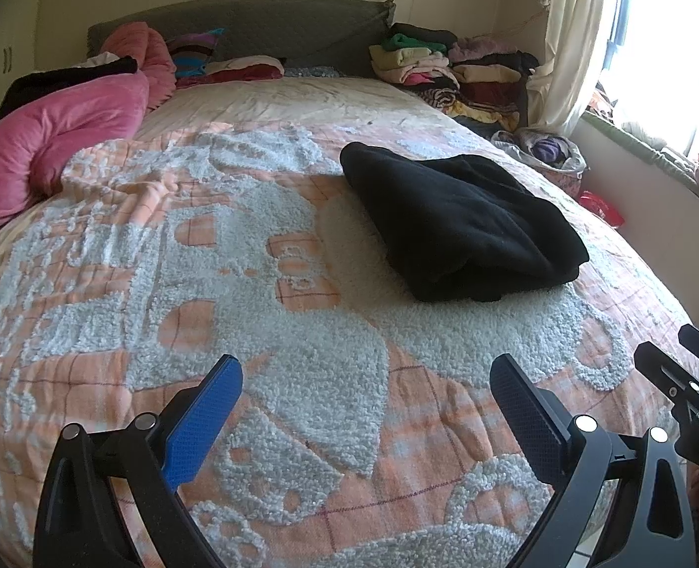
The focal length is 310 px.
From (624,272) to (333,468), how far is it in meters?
0.456

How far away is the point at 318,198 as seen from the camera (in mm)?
334

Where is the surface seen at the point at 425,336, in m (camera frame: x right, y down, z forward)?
(0.051, 0.036, 0.200)

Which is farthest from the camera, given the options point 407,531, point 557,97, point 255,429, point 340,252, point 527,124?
point 527,124

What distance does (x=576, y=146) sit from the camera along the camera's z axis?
1204 millimetres

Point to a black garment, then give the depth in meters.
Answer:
(459, 227), 0.207 meters

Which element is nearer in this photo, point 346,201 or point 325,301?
point 325,301

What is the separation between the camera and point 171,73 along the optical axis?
1.047m

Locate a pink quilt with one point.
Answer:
(52, 148)

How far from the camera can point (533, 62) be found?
136.7 cm

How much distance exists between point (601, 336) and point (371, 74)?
2.042m

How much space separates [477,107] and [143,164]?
1.706 metres

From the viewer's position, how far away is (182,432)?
0.222ft

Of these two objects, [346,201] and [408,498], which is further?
[346,201]

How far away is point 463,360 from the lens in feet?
0.616

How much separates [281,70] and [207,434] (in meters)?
1.897

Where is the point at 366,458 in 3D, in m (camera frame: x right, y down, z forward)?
(0.008, 0.090, 0.140)

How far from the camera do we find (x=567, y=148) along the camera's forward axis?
1.214m

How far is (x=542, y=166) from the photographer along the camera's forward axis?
1.195m
